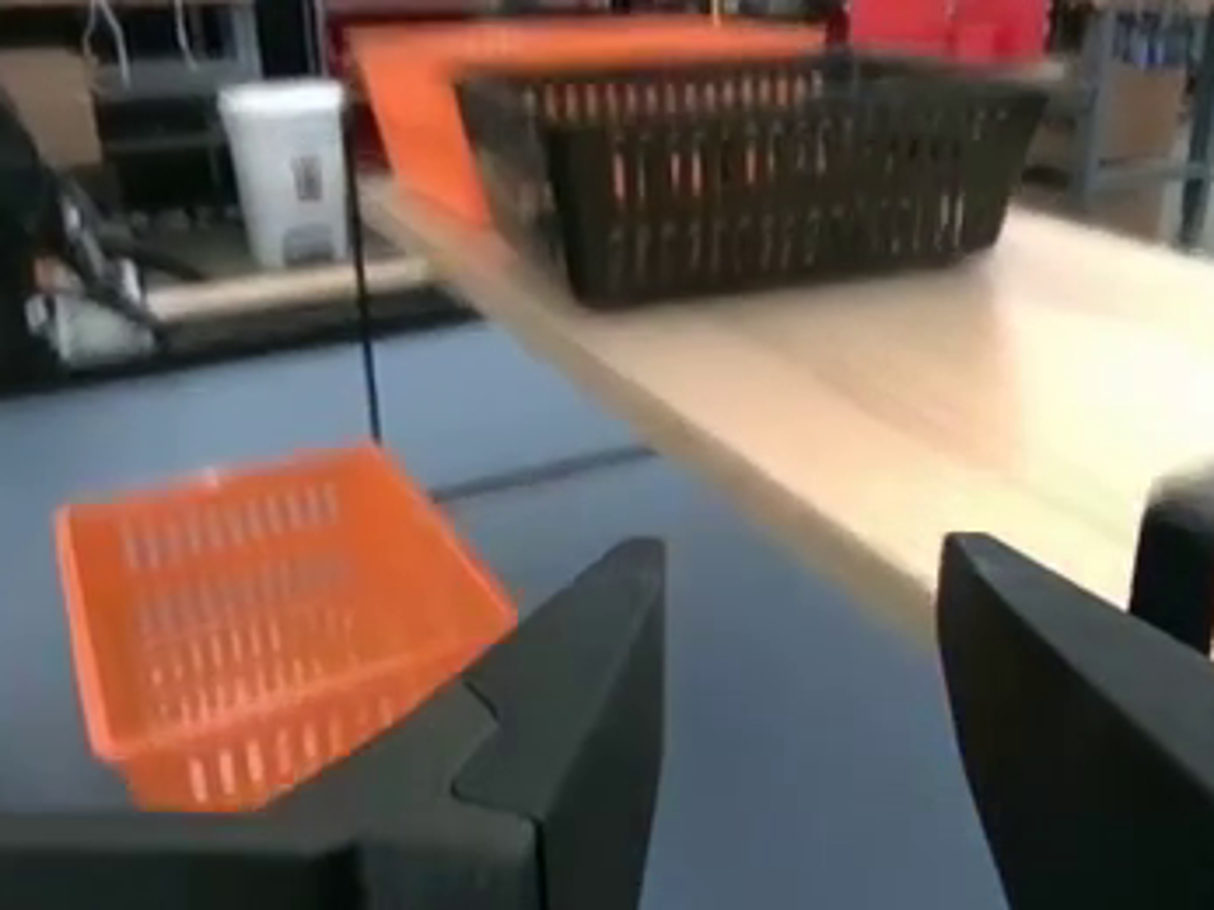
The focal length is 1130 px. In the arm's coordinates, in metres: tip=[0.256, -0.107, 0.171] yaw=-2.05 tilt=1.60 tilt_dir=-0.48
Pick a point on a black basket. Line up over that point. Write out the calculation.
Black basket: at (736, 173)
Where the gripper would land: below the image
Error right in the image ≈ 0.001 m
Error up in the image ≈ 0.182 m
Image right, in the arm's axes = (cos(yaw), sin(yaw)) = (cos(-2.05), sin(-2.05)) = (-0.461, -0.887)
Image up, in the arm's axes = (-sin(yaw), cos(yaw)) = (0.887, -0.461)
Move = error right × image right + error up × image up = 0.001 × (-0.461, -0.887) + 0.182 × (0.887, -0.461) = (0.161, -0.085) m
Target = tip + move = (0.256, -0.107) + (0.161, -0.085) = (0.417, -0.192) m
Distance to move = √(0.161² + (-0.085)²) = 0.182 m
Lined up before the move (within 0.02 m)? 0.182 ≥ 0.02, so no
